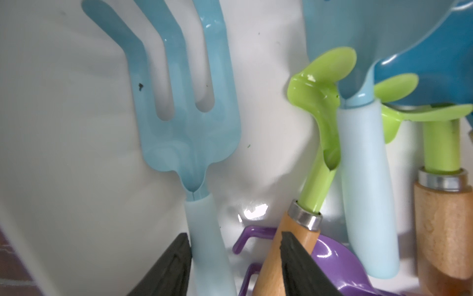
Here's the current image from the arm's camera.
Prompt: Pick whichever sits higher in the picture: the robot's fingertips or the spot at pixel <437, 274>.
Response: the robot's fingertips

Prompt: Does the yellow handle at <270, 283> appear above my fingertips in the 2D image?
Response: no

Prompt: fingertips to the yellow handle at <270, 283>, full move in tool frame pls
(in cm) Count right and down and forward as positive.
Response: [2.1, 3.0, -0.6]

